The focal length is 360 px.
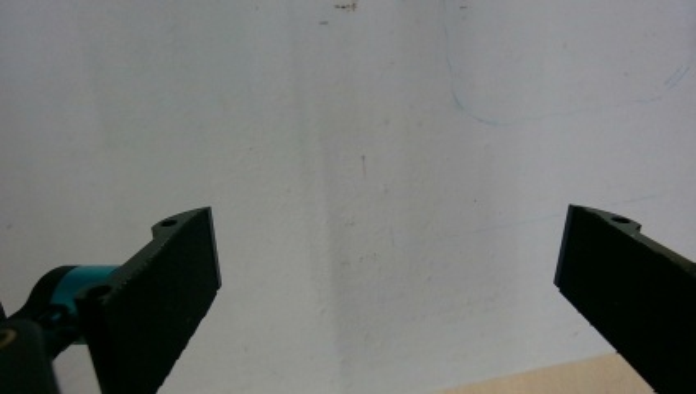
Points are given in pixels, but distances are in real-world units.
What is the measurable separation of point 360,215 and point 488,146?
0.10 meters

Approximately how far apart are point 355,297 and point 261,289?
65 millimetres

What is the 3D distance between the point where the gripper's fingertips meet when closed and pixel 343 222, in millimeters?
128

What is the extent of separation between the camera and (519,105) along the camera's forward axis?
0.783ft

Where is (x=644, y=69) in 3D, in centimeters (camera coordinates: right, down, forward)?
(20.5, -8.7, 24.5)

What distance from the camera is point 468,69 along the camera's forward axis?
0.755 ft

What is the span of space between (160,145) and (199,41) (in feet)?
0.22

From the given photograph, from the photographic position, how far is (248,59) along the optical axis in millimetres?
213

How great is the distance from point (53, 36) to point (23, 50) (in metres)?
0.02

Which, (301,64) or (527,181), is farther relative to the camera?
(527,181)

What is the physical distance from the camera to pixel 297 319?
24.8 centimetres

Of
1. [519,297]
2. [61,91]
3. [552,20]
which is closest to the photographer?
[61,91]

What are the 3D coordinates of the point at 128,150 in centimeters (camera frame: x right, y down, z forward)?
(-13.2, -2.8, 21.4)

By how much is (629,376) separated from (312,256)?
0.935 feet

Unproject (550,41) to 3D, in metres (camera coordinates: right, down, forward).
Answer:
(0.134, -0.102, 0.233)

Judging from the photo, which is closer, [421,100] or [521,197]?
[421,100]

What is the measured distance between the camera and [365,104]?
226 mm

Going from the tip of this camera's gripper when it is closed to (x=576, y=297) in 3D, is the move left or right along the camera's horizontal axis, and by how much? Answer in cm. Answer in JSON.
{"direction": "right", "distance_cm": 4.9}

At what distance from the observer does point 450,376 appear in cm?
27.3

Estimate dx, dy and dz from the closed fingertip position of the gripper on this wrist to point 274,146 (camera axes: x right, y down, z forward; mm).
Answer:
(-54, -38, 112)

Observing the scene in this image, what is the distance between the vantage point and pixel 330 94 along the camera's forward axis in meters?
0.22

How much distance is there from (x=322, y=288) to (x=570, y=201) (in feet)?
0.62

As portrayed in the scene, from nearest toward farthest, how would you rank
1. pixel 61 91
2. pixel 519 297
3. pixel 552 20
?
pixel 61 91 → pixel 552 20 → pixel 519 297

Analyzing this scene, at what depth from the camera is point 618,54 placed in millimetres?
240

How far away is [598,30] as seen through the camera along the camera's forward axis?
235 mm

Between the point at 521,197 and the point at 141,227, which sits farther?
the point at 521,197

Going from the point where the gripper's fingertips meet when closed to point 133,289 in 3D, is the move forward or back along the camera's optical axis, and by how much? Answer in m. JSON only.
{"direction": "back", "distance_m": 0.048}
